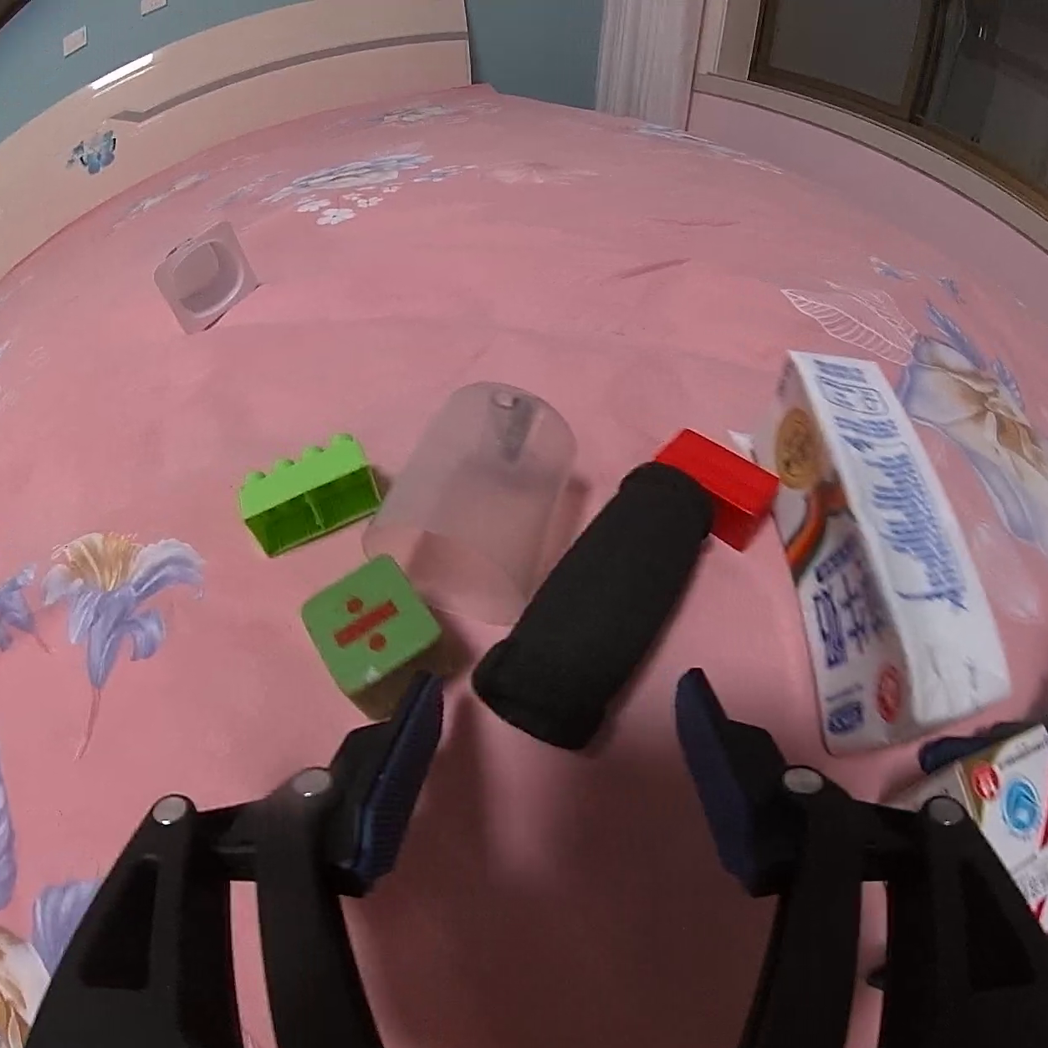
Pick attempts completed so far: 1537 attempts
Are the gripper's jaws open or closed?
Open
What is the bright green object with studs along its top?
It is a toy building brick.
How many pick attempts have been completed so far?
So far, 1537 attempts have been completed.
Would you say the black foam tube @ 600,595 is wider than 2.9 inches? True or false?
false
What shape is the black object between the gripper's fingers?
It is shaped like a cylinder.
